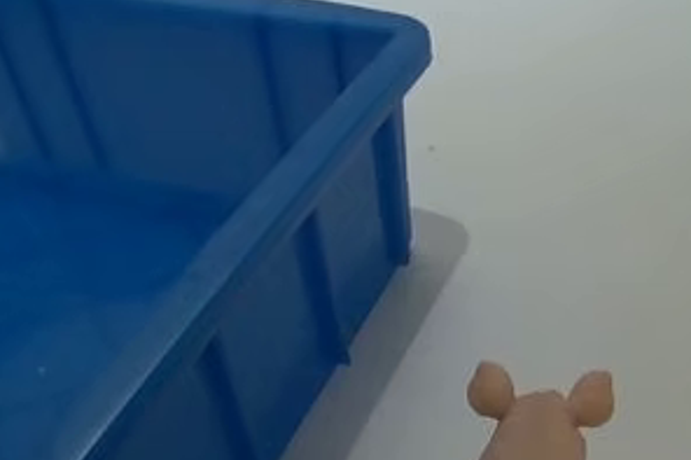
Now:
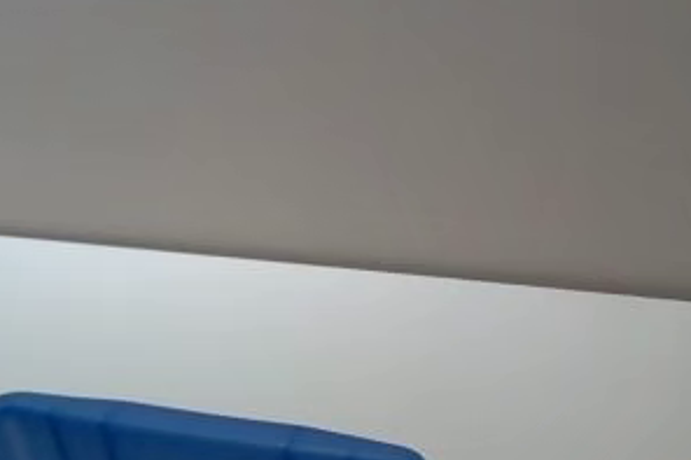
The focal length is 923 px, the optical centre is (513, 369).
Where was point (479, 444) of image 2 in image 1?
[496, 85]
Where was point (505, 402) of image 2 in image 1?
[528, 45]
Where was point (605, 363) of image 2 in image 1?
[647, 11]
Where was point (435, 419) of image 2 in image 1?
[446, 58]
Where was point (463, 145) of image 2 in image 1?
out of view
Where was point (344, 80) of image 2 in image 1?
out of view
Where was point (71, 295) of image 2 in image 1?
out of view
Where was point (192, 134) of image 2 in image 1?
out of view
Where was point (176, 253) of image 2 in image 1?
out of view
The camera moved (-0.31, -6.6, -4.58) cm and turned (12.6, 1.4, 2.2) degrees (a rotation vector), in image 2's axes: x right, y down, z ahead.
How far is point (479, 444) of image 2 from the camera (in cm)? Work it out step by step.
In image 1: (496, 85)
Lens distortion: small
Corrected for the turn = (496, 85) rotated by (-12.6, -1.4, -2.2) degrees = (468, 297)
Parallax in y = 297 − 444 = -147 px
Pixels from centre = 297 − 369 = -72 px
Depth = (focal length × move down − pixels from centre × move ahead) ÷ parallax = (923 × (-6.6) − (-72) × (-4.58)) ÷ (-147) = (-6091.8 − 329.76) ÷ (-147) = -6421.56 ÷ (-147) = 43.7 cm
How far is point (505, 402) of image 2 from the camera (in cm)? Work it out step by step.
In image 1: (528, 45)
Lens distortion: small
Corrected for the turn = (528, 45) rotated by (-12.6, -1.4, -2.2) degrees = (497, 260)
Parallax in y = 260 − 402 = -142 px
Pixels from centre = 260 − 369 = -109 px
Depth = (focal length × move down − pixels from centre × move ahead) ÷ parallax = (923 × (-6.6) − (-109) × (-4.58)) ÷ (-142) = (-6091.8 − 499.22) ÷ (-142) = -6591.02 ÷ (-142) = 46.4 cm
